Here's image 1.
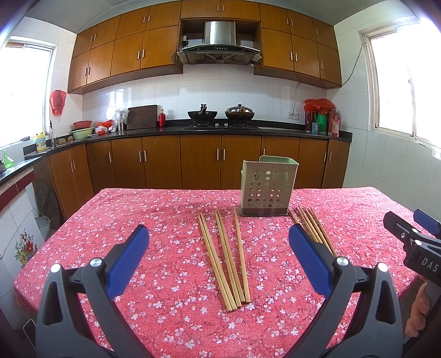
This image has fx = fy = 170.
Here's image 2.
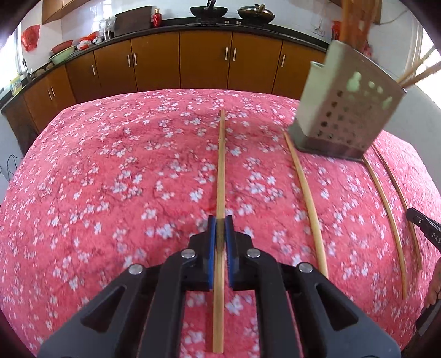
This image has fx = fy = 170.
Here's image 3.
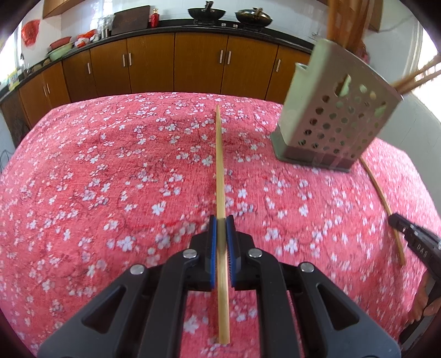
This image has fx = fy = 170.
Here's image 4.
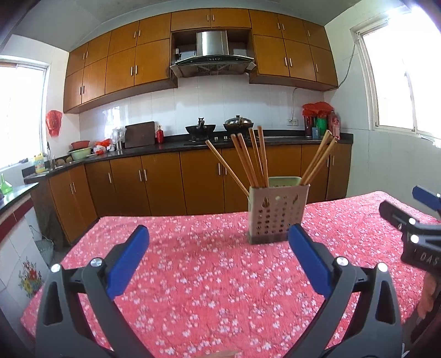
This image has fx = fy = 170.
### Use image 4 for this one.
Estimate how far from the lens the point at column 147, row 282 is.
Approx. 0.8 ft.

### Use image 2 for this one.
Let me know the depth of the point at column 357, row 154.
Approx. 0.6 ft.

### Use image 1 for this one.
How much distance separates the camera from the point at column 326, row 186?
Approx. 5.6 ft.

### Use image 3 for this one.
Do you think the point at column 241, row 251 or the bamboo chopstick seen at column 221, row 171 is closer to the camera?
The point at column 241, row 251.

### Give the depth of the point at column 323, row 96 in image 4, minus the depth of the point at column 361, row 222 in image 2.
5.7 ft.

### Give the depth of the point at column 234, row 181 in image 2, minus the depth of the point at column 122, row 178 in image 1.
-4.7 ft.

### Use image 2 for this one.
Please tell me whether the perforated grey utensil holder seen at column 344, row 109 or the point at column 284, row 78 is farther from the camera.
The point at column 284, row 78.

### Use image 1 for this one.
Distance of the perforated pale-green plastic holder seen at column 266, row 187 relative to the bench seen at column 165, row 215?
Approx. 0.8 ft.

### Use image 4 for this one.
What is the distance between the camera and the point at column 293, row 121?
Approx. 6.5 ft.

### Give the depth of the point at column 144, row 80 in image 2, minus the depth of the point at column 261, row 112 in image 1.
-2.8 ft.

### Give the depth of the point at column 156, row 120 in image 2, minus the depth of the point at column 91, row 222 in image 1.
-0.4 ft.

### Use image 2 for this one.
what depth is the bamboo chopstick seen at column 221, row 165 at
Approx. 0.5 ft.

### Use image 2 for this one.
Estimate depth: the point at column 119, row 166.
Approx. 0.5 ft.

